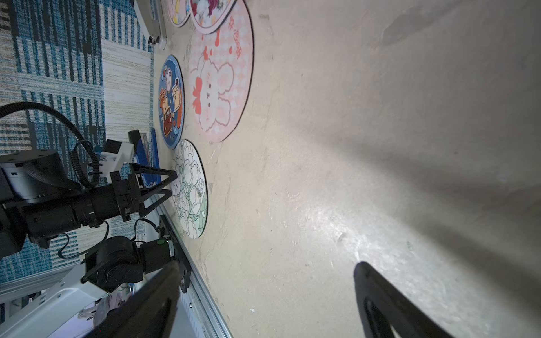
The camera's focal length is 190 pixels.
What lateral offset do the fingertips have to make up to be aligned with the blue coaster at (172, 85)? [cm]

20.3 cm to the left, approximately.

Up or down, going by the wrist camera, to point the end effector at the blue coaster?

Up, in the camera frame.

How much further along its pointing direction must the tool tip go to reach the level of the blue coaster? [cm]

36.5 cm.

